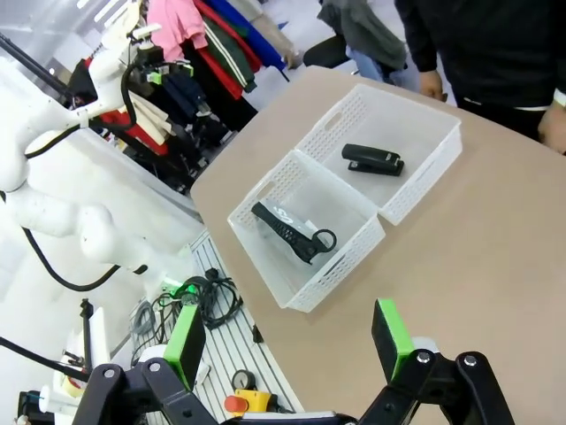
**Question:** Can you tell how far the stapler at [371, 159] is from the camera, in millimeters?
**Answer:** 578

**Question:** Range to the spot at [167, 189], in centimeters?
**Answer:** 241.1

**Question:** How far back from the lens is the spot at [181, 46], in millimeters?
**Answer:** 1632

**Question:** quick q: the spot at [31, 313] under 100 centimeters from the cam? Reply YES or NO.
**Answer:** NO

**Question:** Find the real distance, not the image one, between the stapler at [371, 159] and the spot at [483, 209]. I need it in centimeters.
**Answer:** 22.5

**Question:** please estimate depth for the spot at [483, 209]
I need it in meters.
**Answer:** 0.441

